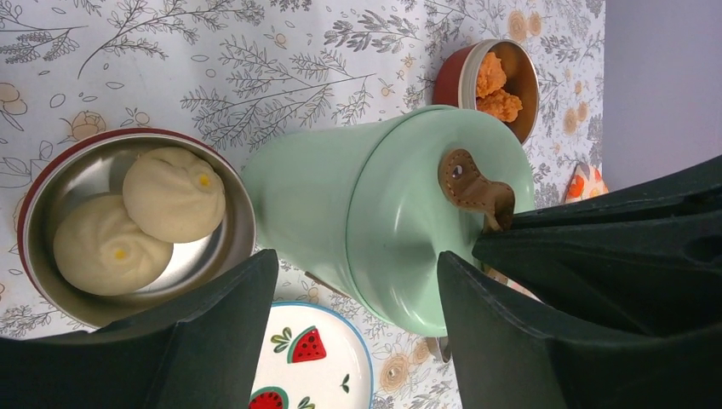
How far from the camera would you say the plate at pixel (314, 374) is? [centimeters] 32.3 cm.
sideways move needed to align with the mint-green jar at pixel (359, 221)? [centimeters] Maybe 0.1 cm right.
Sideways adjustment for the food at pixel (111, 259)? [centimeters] 13.4 cm left.
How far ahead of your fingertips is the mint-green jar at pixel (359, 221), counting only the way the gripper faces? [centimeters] 0.9 cm from the fingertips.
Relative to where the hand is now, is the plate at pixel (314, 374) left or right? The answer is left.
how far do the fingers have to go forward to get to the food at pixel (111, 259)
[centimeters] About 2.3 cm.
